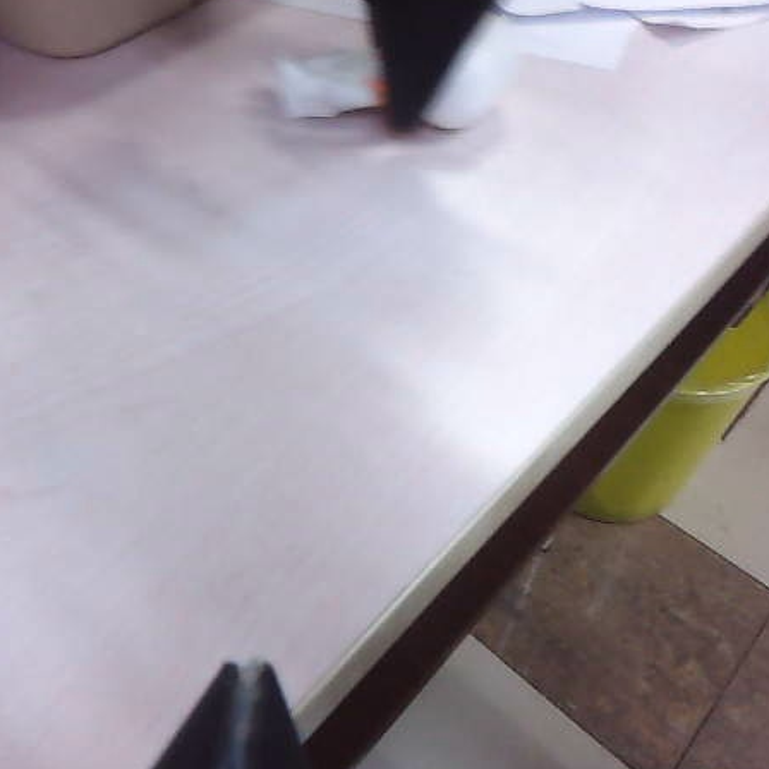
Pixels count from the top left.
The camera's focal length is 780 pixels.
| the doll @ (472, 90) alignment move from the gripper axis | right 0.06 m, up 0.03 m |
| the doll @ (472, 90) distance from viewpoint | 0.28 m |
